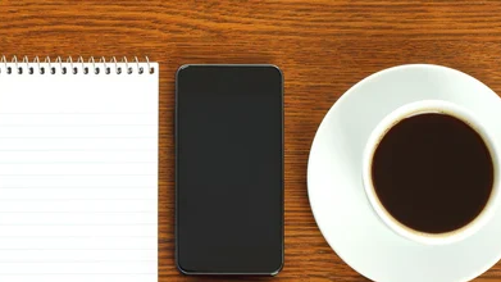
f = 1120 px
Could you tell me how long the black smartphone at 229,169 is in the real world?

115 mm.

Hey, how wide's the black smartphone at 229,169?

57 mm.

